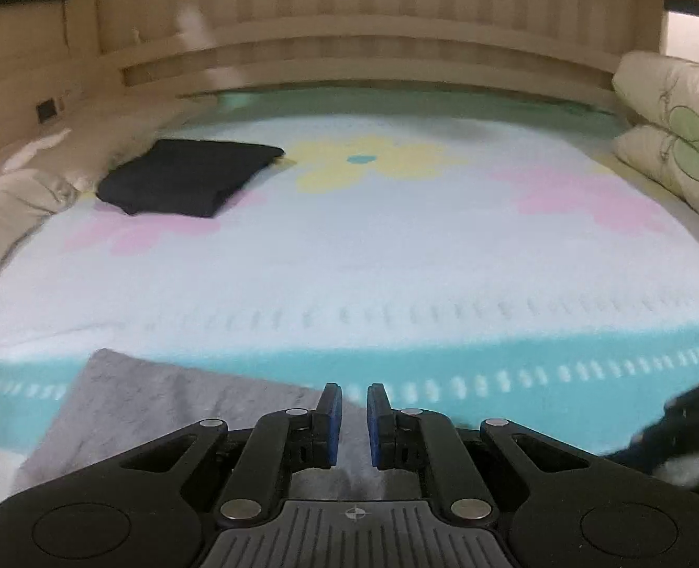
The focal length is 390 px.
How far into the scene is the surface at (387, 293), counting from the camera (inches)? That's 13.3 in.
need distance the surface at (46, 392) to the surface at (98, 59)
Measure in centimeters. Around 126.3 cm, point to point.
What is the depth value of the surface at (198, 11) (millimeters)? I'd say 968 mm.
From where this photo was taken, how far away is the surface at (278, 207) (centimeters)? Roughly 48.9 cm from the viewpoint.
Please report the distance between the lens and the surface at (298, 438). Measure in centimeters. Estimated at 9.2 cm.
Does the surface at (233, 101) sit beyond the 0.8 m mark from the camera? yes
